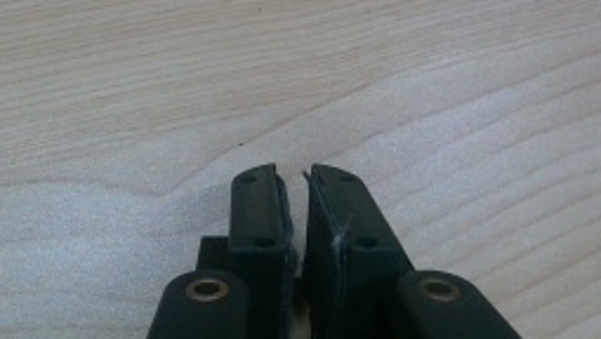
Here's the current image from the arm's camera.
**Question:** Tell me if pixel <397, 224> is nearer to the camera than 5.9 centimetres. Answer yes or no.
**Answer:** No.

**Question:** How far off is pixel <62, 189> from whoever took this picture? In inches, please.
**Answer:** Depth: 4.3 inches.

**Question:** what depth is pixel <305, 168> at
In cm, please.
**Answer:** I'd say 12.0 centimetres.

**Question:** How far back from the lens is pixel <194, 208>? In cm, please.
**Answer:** Roughly 11.2 centimetres from the viewpoint.

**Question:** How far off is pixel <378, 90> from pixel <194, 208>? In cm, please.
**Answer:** It's about 5.5 centimetres.

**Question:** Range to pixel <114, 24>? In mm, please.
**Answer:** Approximately 133 millimetres.

